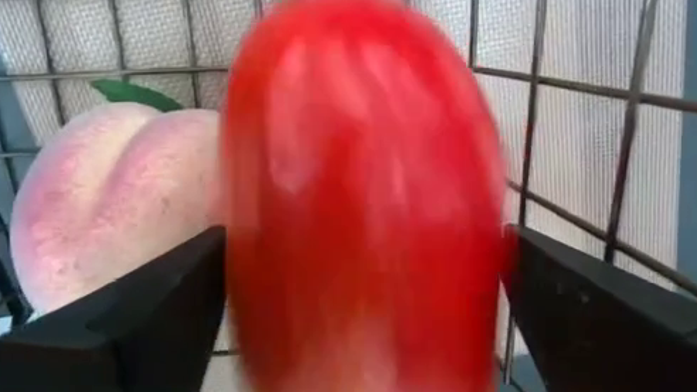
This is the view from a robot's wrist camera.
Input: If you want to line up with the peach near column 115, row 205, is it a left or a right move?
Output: left
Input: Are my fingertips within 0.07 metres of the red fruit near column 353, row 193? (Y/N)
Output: Y.
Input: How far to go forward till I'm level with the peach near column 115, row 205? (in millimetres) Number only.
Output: 7
